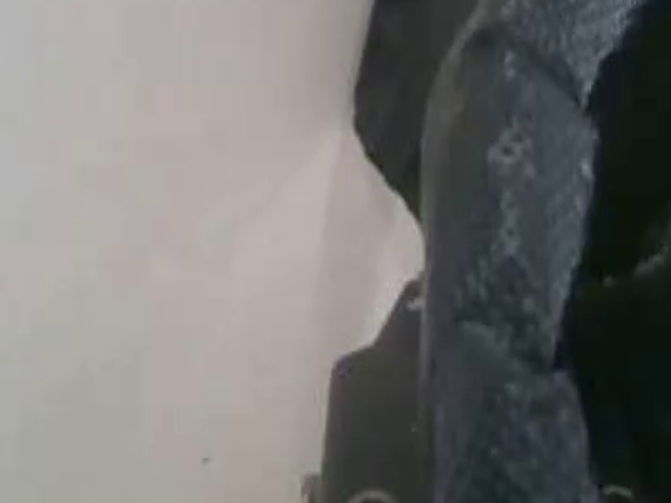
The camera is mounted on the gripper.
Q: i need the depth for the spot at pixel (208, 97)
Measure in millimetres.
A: About 417 millimetres from the camera.
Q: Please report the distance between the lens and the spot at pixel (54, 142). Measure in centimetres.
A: About 41.4 centimetres from the camera.
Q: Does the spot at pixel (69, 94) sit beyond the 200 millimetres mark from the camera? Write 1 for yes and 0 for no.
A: 1
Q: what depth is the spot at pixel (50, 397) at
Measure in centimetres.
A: The depth is 46.3 centimetres.
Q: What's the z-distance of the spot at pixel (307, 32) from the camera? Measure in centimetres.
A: It's roughly 41.1 centimetres from the lens.
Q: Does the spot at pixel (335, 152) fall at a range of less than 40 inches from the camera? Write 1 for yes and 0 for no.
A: 1
